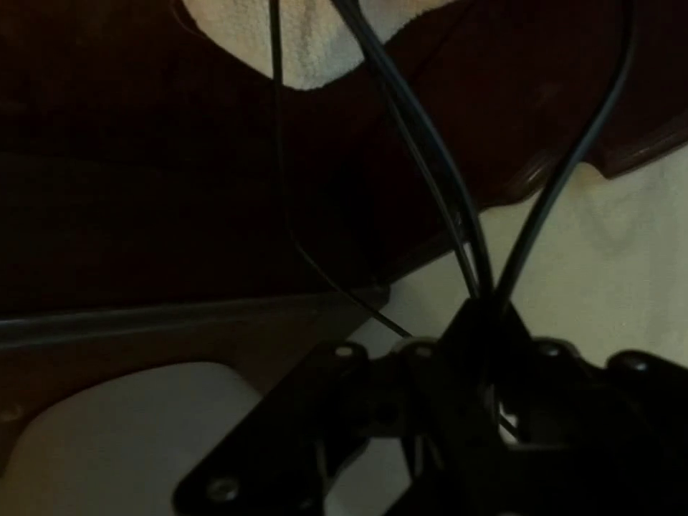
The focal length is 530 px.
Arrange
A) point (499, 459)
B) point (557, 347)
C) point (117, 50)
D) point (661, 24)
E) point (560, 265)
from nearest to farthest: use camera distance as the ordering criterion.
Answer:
point (499, 459) → point (557, 347) → point (661, 24) → point (117, 50) → point (560, 265)

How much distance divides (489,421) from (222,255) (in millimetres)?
288

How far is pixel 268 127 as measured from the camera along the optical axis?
0.392 metres

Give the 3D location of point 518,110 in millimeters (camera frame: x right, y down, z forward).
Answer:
(111, -94, 327)

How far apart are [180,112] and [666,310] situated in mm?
318

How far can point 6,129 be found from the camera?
311mm

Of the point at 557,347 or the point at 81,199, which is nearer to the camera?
the point at 557,347

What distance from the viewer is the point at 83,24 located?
0.906 feet

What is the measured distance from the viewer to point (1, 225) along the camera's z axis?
294 mm

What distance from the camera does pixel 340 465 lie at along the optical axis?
0.340ft

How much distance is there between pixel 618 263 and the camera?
0.977ft

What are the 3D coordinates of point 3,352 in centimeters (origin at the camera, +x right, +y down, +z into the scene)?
(-16.1, 4.5, 26.3)

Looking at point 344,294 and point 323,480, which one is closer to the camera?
point 323,480

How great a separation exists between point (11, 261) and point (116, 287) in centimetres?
4.9

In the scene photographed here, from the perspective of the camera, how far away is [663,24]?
0.863 feet

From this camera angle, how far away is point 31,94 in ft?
0.980

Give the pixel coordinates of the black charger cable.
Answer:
(550, 193)

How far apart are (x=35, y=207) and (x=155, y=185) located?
0.077 metres
